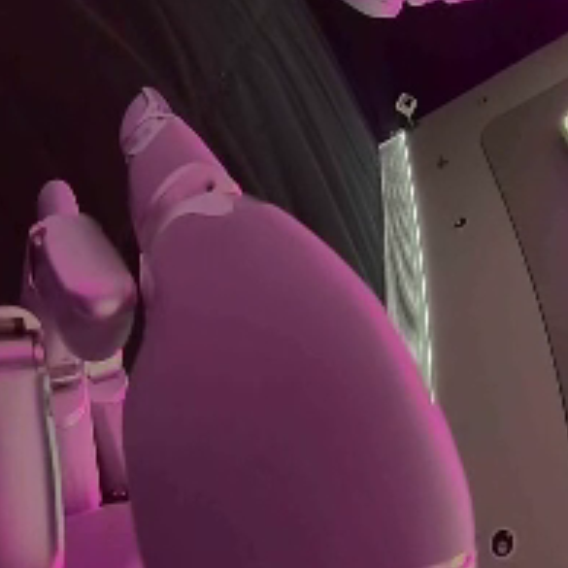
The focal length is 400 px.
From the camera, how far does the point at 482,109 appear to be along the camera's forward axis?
7.943 ft

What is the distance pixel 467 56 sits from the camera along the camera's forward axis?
8.341ft

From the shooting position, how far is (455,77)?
2.622 m

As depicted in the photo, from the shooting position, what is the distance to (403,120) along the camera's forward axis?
9.237 ft

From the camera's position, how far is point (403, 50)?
258.6cm

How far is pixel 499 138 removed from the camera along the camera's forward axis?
85.01 inches

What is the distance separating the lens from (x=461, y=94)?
2.672 meters

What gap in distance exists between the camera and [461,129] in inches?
95.71
